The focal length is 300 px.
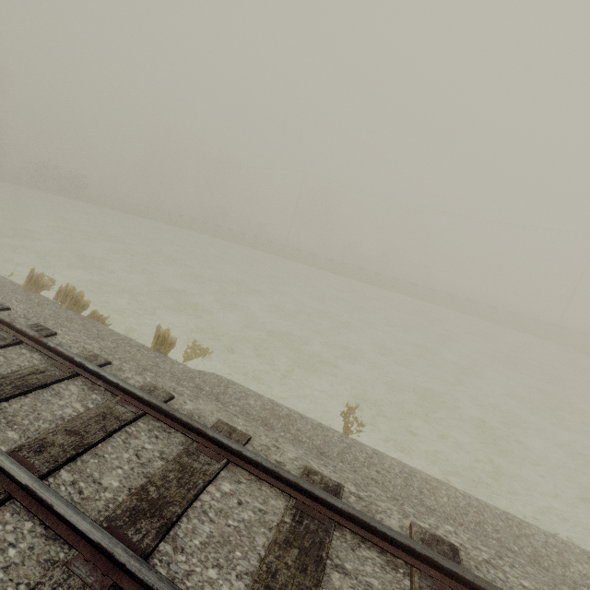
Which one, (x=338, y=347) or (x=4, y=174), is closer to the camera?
(x=338, y=347)

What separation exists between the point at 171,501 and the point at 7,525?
51.6 inches

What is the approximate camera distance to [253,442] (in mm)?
4215

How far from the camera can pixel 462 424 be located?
8.88 metres

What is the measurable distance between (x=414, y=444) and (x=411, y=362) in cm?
597

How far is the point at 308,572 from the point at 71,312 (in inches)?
277

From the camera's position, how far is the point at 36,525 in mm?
2617

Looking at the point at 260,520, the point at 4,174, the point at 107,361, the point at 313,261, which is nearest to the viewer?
the point at 260,520

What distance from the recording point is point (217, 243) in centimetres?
3241

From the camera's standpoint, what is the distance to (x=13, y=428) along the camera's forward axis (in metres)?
3.47

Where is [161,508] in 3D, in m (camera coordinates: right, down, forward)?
(-1.34, 2.15, 2.97)

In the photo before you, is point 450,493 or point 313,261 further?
point 313,261

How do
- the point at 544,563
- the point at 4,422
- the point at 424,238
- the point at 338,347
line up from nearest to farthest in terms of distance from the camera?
1. the point at 4,422
2. the point at 544,563
3. the point at 338,347
4. the point at 424,238

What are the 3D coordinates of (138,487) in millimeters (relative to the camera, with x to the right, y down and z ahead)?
(-1651, 2031, 3117)

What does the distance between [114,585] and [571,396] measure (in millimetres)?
17898

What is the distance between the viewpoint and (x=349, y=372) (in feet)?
34.0

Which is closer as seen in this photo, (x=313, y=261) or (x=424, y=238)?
(x=313, y=261)

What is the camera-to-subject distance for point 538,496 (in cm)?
662

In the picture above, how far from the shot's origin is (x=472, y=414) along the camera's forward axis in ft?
31.7

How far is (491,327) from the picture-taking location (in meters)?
26.2

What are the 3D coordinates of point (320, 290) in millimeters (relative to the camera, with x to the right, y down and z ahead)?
(1935, -317, 22516)
